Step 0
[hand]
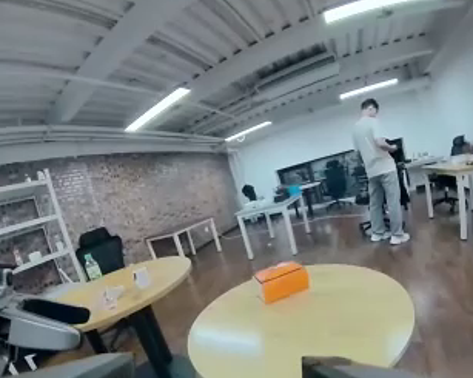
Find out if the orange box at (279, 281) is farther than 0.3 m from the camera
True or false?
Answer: true
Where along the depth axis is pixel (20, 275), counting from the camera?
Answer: The camera is 2.06 m from pixel (20, 275).
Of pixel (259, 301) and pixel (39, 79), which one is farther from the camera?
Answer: The farther one is pixel (39, 79).
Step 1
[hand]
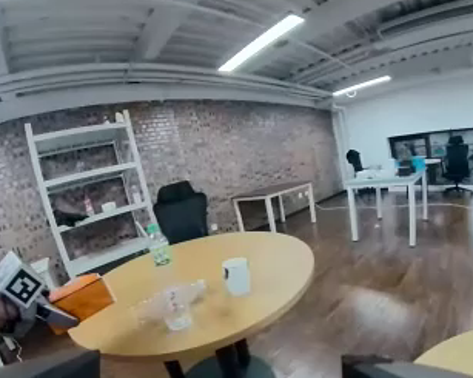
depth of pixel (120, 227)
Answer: That's 2.68 m.
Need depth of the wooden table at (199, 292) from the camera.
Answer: The camera is 0.63 m from the wooden table at (199, 292).
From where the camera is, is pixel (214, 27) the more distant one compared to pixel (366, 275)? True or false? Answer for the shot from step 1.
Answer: true
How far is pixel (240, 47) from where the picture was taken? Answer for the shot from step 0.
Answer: Close to 3.13 m.
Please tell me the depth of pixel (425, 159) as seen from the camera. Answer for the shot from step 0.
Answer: It's roughly 4.29 m from the lens.
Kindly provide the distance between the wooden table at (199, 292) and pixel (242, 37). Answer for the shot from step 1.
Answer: About 3.45 m, straight-line.
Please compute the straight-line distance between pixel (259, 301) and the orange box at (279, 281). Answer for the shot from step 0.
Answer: 0.09 m or so.
